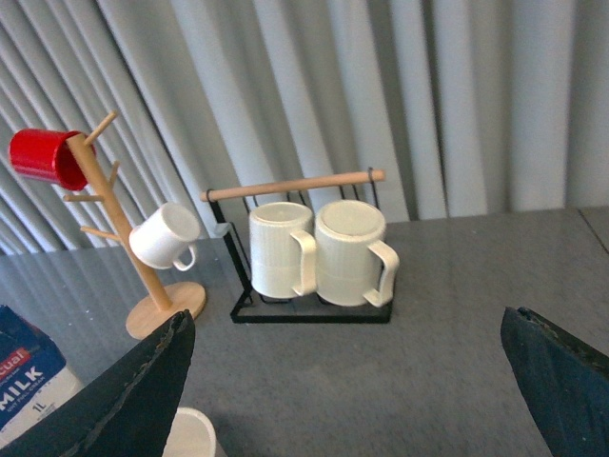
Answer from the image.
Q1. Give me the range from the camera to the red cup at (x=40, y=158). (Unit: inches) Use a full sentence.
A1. The red cup at (x=40, y=158) appears at a camera distance of 18.6 inches.

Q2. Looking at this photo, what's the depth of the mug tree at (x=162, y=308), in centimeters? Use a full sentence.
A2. Looking through the camera, the mug tree at (x=162, y=308) is about 60.4 centimeters away.

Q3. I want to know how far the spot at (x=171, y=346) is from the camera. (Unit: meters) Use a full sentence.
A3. The camera sees the spot at (x=171, y=346) at a depth of 0.085 meters.

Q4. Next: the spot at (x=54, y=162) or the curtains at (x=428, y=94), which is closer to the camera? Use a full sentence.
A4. In the comparison between the spot at (x=54, y=162) and the curtains at (x=428, y=94), the closer to the camera is the spot at (x=54, y=162).

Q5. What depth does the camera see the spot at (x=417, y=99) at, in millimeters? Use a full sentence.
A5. The camera is separated from the spot at (x=417, y=99) by 571 millimeters.

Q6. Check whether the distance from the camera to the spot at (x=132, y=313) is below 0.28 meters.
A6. no

